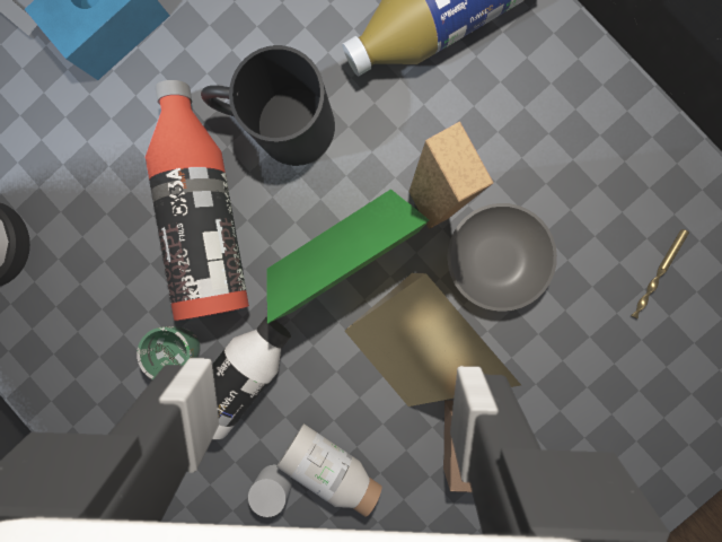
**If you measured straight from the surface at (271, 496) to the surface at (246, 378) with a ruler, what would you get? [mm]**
About 117 mm

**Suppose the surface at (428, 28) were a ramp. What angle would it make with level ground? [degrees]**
About 44 deg

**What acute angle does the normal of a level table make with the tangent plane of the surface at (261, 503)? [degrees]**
About 90 deg

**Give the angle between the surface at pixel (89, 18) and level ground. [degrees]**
About 0 deg

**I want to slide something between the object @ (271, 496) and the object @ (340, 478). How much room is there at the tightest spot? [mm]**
About 11 mm

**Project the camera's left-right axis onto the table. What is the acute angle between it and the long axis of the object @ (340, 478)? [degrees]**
About 33 deg

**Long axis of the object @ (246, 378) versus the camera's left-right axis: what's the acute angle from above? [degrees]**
About 51 deg

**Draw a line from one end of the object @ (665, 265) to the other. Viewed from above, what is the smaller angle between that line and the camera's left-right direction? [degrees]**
About 60 deg

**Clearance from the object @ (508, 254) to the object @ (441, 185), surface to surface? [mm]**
About 9 mm

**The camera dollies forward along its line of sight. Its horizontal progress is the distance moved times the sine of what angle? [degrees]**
About 3 deg

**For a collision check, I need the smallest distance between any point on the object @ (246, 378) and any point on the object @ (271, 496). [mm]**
About 50 mm

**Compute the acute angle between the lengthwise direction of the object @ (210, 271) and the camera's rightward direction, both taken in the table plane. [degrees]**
About 80 deg

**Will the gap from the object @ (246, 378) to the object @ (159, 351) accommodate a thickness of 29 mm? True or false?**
False

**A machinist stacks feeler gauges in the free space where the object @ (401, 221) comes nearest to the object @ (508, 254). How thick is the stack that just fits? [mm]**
About 28 mm

